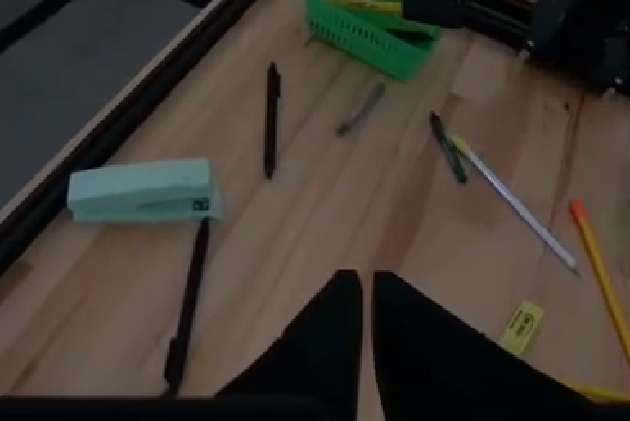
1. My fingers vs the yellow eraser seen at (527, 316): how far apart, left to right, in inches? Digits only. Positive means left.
-6.3
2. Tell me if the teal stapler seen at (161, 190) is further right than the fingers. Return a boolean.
False
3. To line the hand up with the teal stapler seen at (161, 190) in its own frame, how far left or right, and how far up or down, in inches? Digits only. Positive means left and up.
[5.5, -2.8]
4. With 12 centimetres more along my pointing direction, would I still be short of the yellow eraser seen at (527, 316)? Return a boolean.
True
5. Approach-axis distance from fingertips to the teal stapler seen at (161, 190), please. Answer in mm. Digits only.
297
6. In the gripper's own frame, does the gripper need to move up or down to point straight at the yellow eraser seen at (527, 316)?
down
